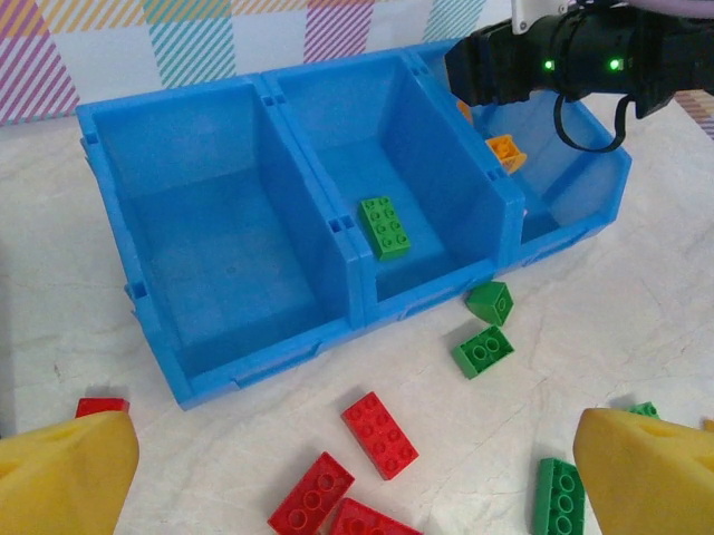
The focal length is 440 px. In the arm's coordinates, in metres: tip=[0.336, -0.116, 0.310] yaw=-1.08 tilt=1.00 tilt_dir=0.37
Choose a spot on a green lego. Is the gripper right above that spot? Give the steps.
Green lego: at (385, 226)
Spot straight below the gripper: (287, 498)
Error right in the picture ≈ 0.083 m
Error up in the picture ≈ 0.245 m
Picture right, in the arm's axes = (cos(yaw), sin(yaw)) = (cos(-1.08), sin(-1.08)) = (0.471, -0.882)
Picture up, in the arm's axes = (-sin(yaw), cos(yaw)) = (0.882, 0.471)
Move = error right × picture right + error up × picture up = 0.083 × (0.471, -0.882) + 0.245 × (0.882, 0.471) = (0.255, 0.042) m
Goal = tip + move = (0.336, -0.116) + (0.255, 0.042) = (0.591, -0.074) m
Length of the move = √(0.255² + 0.042²) = 0.258 m
Lined up (within 0.02 m)? 0.258 ≥ 0.02, so no
